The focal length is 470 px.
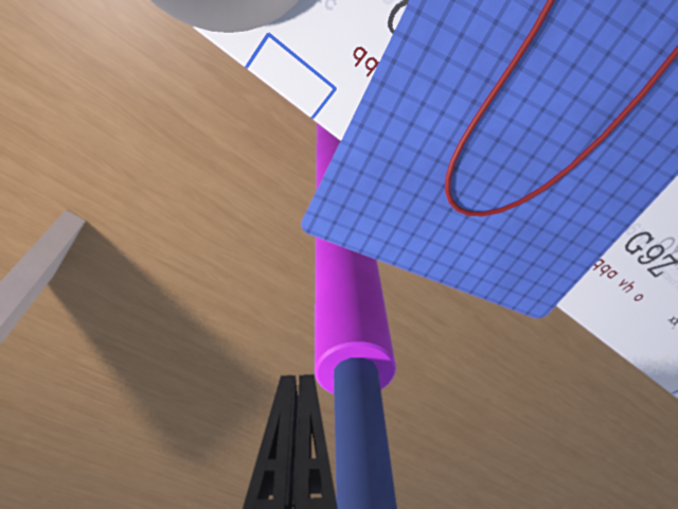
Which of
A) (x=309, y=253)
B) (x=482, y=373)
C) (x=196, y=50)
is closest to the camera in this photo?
(x=196, y=50)

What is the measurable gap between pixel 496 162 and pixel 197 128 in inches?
43.39

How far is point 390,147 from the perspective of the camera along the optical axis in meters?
0.392

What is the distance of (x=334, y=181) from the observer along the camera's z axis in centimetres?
40.7

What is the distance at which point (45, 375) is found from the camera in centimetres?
186.7

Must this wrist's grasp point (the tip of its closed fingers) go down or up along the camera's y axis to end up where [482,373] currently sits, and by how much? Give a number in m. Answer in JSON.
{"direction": "down", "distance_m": 0.460}

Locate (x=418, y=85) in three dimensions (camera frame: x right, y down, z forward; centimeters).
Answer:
(6.2, -13.1, 36.4)

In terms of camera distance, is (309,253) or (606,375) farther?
(606,375)

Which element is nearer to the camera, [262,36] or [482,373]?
[262,36]

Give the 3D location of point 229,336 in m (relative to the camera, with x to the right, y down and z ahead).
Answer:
(-0.417, 0.312, 1.784)

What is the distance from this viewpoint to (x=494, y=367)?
1.937 m

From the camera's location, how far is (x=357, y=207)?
16.63 inches

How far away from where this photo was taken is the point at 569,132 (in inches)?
15.34

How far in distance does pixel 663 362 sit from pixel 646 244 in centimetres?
18.9

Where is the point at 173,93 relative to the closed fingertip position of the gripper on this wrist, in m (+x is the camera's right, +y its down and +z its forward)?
(-0.437, -0.471, 1.138)

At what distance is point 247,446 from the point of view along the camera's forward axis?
86.00 inches

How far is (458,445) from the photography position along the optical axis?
7.355 feet

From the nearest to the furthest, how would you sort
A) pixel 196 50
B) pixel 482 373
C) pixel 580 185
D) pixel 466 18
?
pixel 466 18 < pixel 580 185 < pixel 196 50 < pixel 482 373

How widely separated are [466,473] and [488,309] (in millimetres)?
1105

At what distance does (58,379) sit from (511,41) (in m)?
2.084

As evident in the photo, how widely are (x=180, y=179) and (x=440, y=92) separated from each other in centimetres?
118.7

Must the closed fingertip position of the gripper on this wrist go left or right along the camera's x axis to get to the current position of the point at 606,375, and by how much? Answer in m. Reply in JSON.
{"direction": "right", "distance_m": 1.148}

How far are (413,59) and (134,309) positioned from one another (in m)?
1.593

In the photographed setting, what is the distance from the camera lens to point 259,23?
32.2 cm

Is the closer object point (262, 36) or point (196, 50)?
point (262, 36)

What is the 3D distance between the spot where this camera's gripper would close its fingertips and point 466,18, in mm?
310

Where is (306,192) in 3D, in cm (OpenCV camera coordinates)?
(-10.0, -19.2, 145.2)
